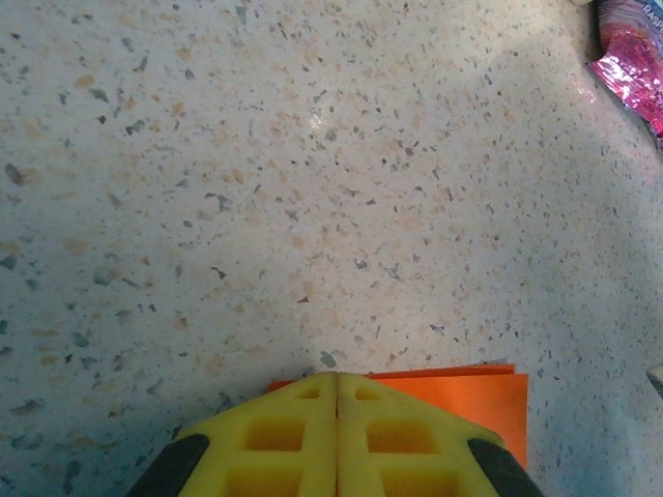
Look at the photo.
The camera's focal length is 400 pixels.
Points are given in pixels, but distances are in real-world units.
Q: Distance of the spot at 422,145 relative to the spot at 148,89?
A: 8.1 centimeters
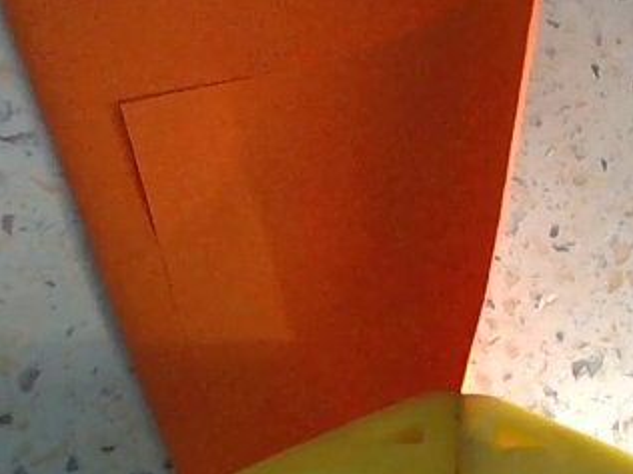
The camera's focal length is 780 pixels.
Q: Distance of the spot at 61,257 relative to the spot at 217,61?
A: 3.3 centimeters
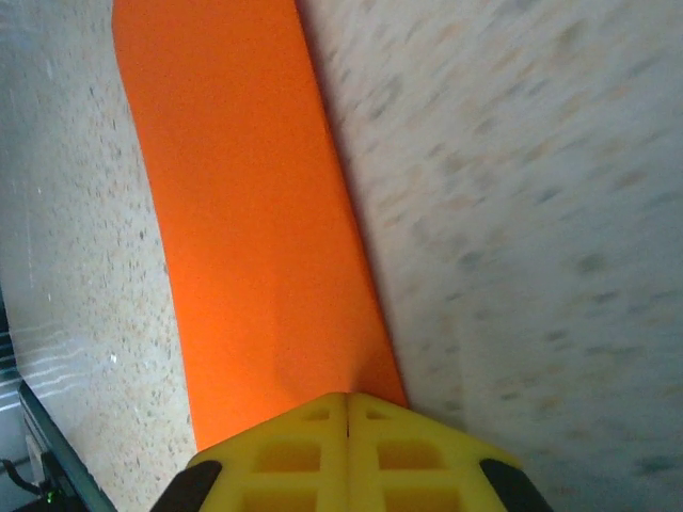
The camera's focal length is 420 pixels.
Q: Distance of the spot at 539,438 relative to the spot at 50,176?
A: 31.1 centimeters
